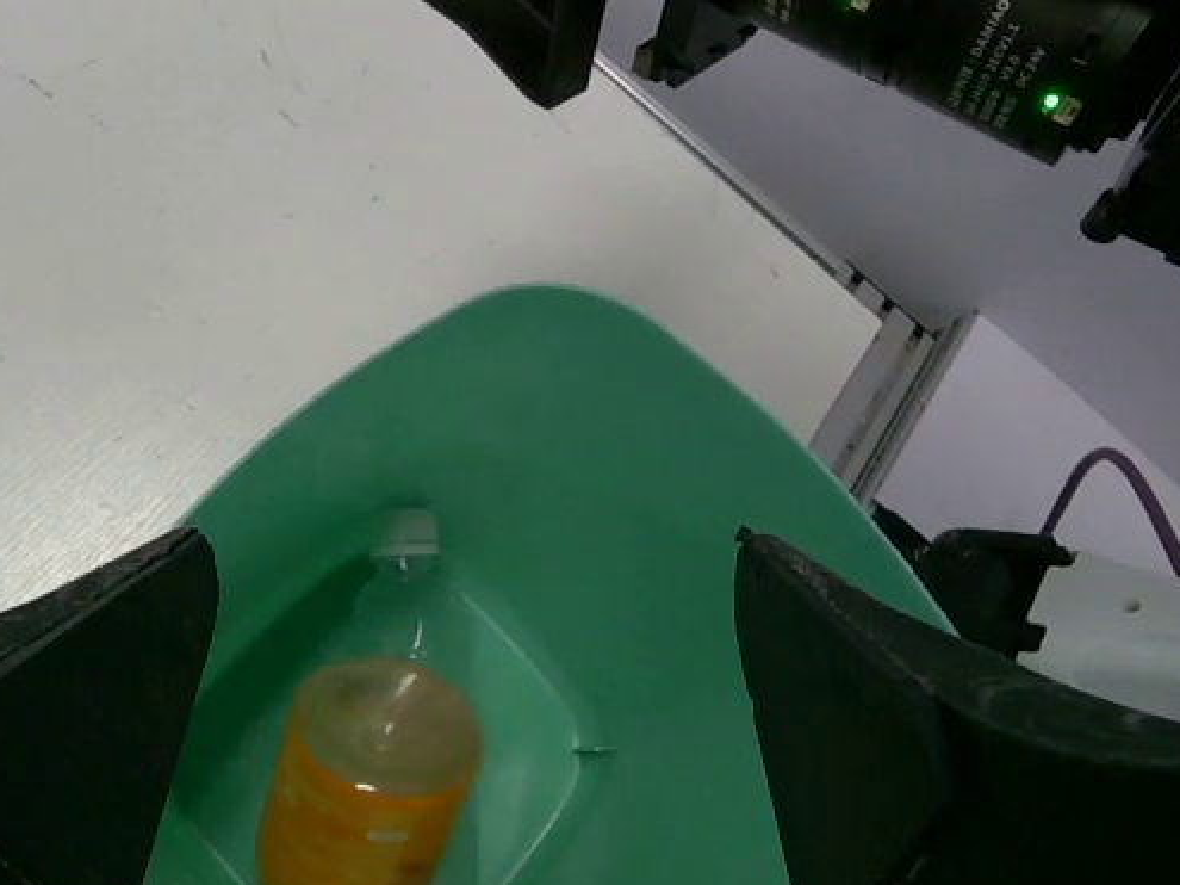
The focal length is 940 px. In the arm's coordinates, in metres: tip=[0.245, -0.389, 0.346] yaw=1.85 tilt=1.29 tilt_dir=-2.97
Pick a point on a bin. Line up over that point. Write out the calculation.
Bin: at (713, 678)
Going straight down, the gripper lands at: (265, 728)
Offset right in the picture ≈ 0.152 m
Offset up in the picture ≈ 0.012 m
Picture right, in the arm's axes = (cos(yaw), sin(yaw)) = (cos(1.85), sin(1.85)) = (-0.276, 0.961)
Picture up, in the arm's axes = (-sin(yaw), cos(yaw)) = (-0.961, -0.276)
Move = offset right × picture right + offset up × picture up = 0.152 × (-0.276, 0.961) + 0.012 × (-0.961, -0.276) = (-0.053, 0.143) m
Target = tip + move = (0.245, -0.389) + (-0.053, 0.143) = (0.192, -0.246) m
Distance to move = √((-0.053)² + 0.143²) = 0.153 m
Lined up to begin with (within 0.02 m)? 0.153 ≥ 0.02, so no
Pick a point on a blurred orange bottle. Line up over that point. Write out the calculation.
Blurred orange bottle: at (368, 821)
Going straight down, the gripper lands at: (265, 728)
Offset right in the picture ≈ 0.028 m
Offset up in the picture ≈ -0.039 m
Picture right, in the arm's axes = (cos(yaw), sin(yaw)) = (cos(1.85), sin(1.85)) = (-0.276, 0.961)
Picture up, in the arm's axes = (-sin(yaw), cos(yaw)) = (-0.961, -0.276)
Move = offset right × picture right + offset up × picture up = 0.028 × (-0.276, 0.961) + (-0.039) × (-0.961, -0.276) = (0.030, 0.038) m
Target = tip + move = (0.245, -0.389) + (0.030, 0.038) = (0.275, -0.351) m
Distance to move = √(0.030² + 0.038²) = 0.048 m
Lined up to begin with (within 0.02 m)? 0.048 ≥ 0.02, so no
